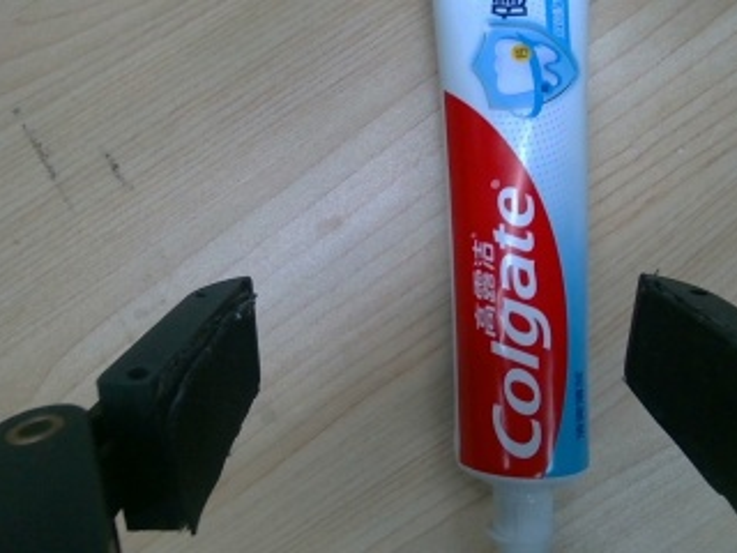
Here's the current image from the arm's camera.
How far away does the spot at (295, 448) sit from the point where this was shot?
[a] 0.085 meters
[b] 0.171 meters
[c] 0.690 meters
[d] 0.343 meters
[b]
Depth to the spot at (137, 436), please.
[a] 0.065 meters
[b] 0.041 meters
[a]
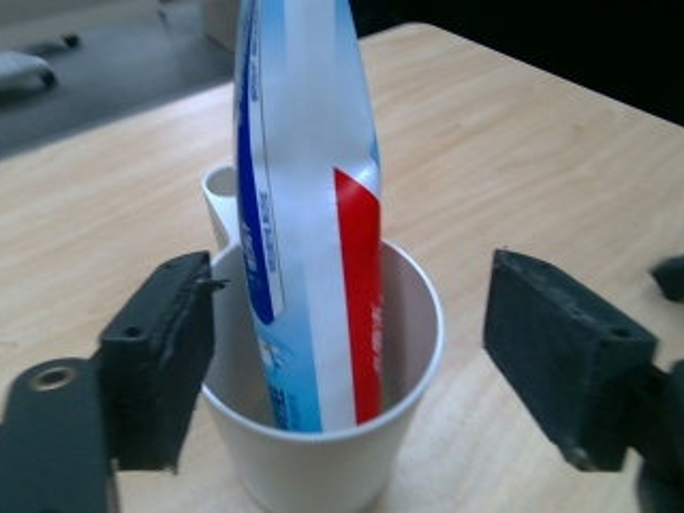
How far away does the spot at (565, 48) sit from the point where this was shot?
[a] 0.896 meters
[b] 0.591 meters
[a]
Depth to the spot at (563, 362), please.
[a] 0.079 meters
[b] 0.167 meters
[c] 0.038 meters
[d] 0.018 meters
[a]
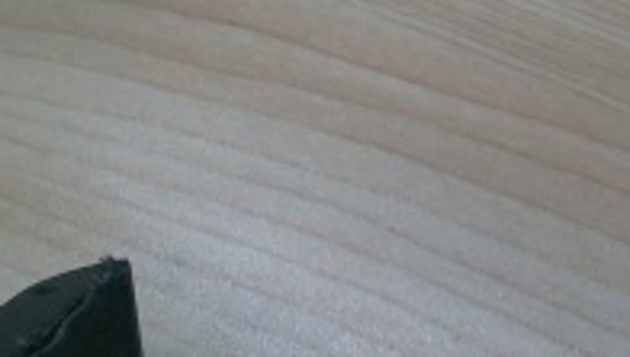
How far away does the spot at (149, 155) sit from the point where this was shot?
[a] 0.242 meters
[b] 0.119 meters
[b]
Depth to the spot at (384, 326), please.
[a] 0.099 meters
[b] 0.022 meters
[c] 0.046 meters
[a]
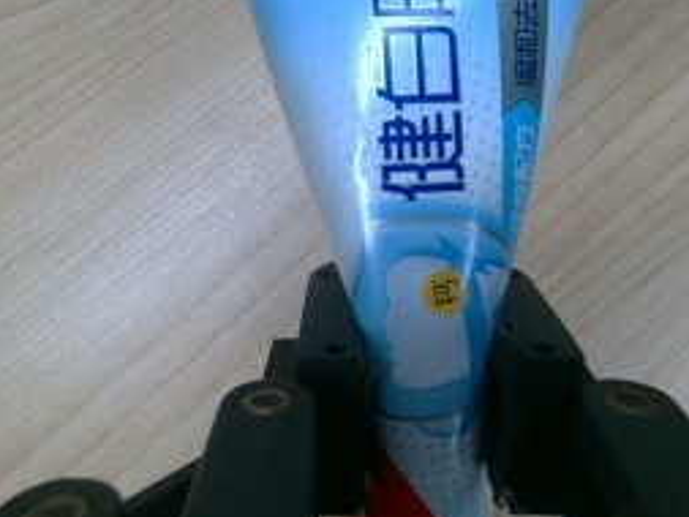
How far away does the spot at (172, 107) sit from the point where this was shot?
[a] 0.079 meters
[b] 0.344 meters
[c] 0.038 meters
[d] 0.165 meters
[d]
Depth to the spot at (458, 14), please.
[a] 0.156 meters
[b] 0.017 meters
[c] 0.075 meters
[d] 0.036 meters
[c]
